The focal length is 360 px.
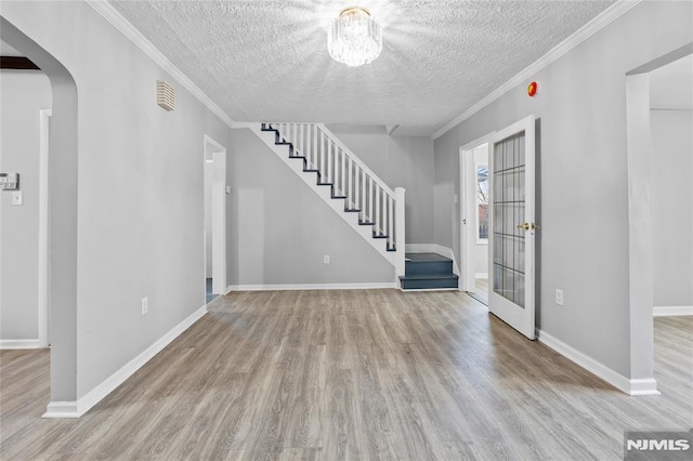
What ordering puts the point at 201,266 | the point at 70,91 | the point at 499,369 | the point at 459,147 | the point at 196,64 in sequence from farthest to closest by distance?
the point at 459,147
the point at 201,266
the point at 196,64
the point at 499,369
the point at 70,91

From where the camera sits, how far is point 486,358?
2.91 meters

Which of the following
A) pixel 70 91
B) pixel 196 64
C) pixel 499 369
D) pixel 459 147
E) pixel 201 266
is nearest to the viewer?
pixel 70 91

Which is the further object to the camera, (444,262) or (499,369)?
(444,262)

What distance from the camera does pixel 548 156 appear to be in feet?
10.4

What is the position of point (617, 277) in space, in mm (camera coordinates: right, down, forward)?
(1837, 319, 2438)

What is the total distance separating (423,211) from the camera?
6.85m

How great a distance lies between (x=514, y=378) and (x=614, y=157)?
1670 millimetres

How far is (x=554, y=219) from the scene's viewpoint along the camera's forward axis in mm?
3096

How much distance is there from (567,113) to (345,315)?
2.95 meters

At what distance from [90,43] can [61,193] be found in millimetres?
953

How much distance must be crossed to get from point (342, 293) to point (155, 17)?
3.97 metres

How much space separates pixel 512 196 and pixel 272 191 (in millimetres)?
3461

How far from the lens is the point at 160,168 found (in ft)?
10.4

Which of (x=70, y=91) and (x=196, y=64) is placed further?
(x=196, y=64)

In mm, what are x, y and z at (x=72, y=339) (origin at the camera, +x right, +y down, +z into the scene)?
(-1602, 635, 2100)

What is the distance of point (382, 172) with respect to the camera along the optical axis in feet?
22.4

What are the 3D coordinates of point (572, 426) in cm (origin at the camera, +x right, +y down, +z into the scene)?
(123, 107, 196)

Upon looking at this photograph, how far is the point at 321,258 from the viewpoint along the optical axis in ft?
18.6

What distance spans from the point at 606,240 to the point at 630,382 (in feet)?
3.05

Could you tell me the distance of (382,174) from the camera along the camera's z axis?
6.81m

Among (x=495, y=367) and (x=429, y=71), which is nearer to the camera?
(x=495, y=367)

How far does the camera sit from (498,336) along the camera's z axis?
345cm
